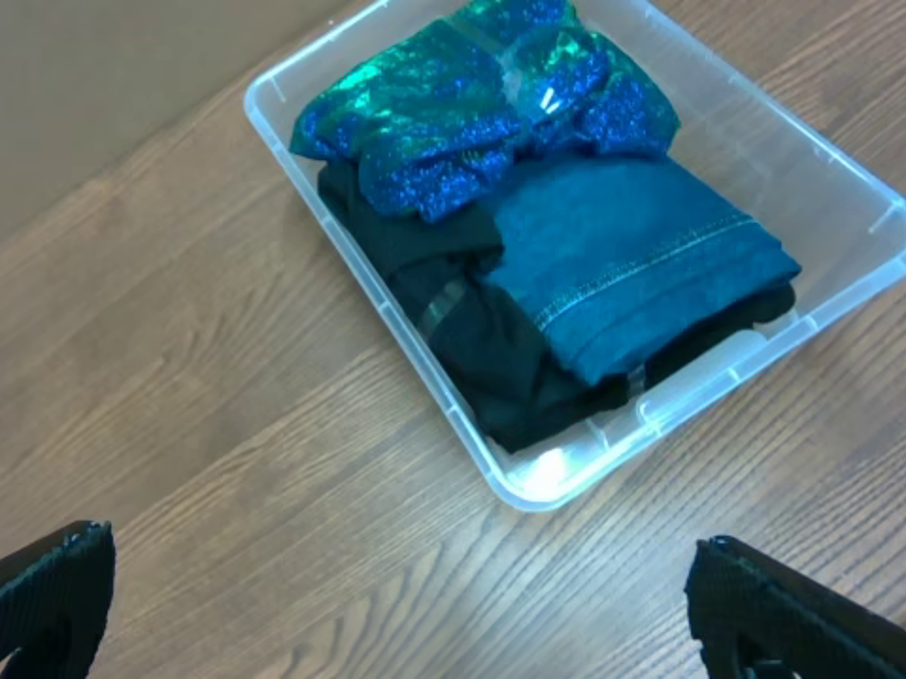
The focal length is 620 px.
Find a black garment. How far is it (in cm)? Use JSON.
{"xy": [527, 397], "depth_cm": 39.5}
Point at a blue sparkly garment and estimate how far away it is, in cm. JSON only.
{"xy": [506, 85], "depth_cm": 40.6}
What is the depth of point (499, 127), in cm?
39.6
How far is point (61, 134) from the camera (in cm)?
61.7
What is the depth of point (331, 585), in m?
0.456
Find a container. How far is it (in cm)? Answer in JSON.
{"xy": [850, 229], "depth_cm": 36.3}
